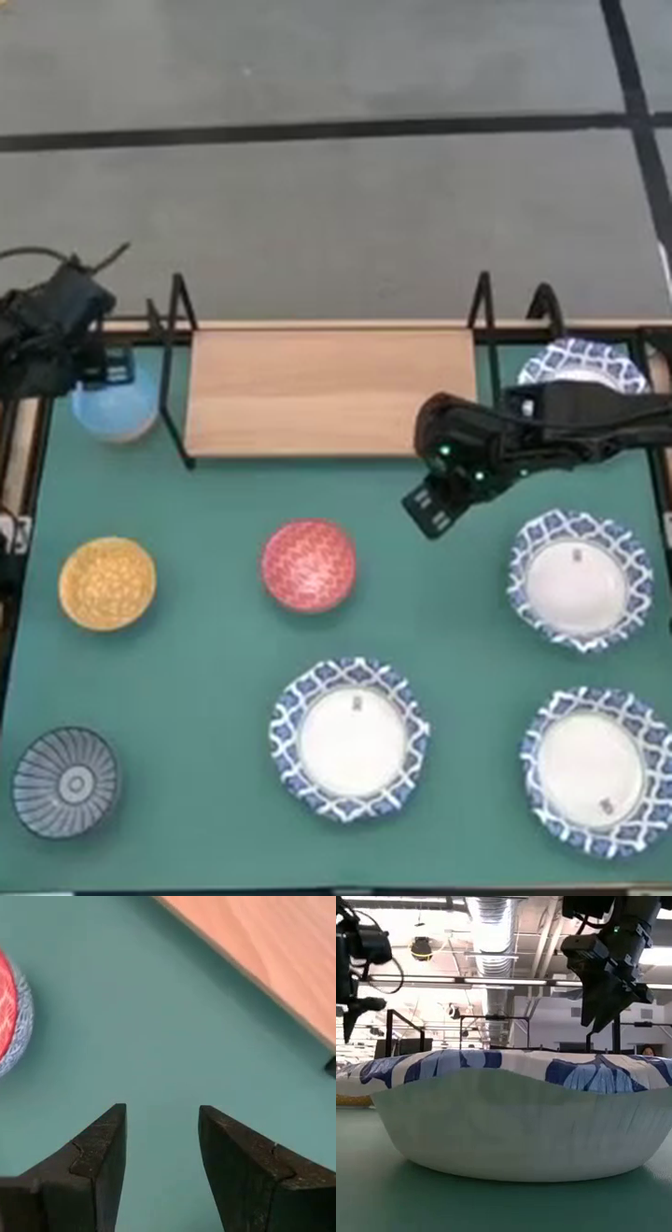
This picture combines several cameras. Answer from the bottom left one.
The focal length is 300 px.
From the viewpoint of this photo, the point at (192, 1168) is 24 cm away.
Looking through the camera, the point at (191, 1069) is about 24 cm away.
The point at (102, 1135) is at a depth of 8 cm.
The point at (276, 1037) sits 24 cm from the camera.
